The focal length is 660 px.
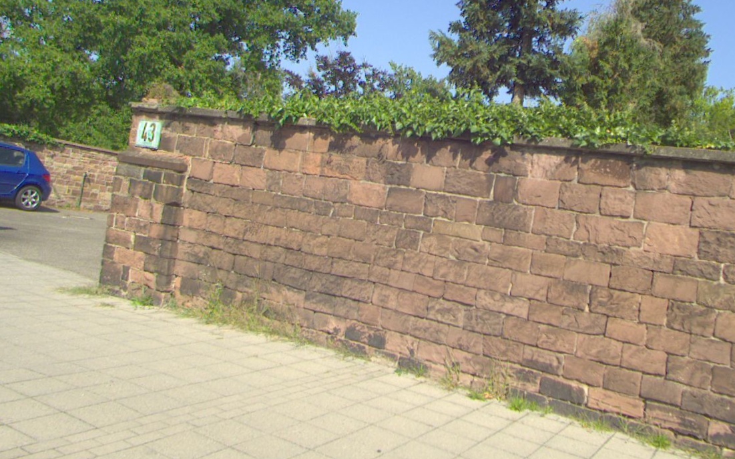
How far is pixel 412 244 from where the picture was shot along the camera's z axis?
5617mm

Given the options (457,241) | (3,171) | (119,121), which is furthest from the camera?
(119,121)

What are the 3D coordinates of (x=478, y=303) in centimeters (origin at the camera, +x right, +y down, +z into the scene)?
(89, 56, 525)

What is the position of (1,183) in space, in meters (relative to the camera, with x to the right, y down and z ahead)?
(-8.66, -1.08, 16.51)

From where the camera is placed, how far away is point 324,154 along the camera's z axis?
6.22m

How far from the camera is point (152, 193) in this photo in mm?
7247

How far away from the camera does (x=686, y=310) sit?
172 inches

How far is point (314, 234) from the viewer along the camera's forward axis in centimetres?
619

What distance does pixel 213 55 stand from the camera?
29.9 m

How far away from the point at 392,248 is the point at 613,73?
16931mm

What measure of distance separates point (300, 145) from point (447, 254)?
6.10 ft

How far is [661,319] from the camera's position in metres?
4.48

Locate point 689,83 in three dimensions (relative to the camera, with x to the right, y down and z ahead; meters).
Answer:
(12.62, -5.49, 24.54)

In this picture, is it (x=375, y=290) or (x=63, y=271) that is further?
(x=63, y=271)

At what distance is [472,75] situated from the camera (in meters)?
11.1

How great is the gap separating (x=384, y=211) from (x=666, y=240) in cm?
235

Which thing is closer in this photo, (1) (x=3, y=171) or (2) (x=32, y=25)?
(1) (x=3, y=171)

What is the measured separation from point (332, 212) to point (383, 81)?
50220 mm

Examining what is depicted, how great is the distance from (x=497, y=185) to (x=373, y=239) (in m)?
1.22

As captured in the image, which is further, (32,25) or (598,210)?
(32,25)

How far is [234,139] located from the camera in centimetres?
676

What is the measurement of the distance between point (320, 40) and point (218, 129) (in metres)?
29.5

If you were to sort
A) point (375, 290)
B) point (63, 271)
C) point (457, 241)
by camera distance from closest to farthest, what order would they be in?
point (457, 241) → point (375, 290) → point (63, 271)
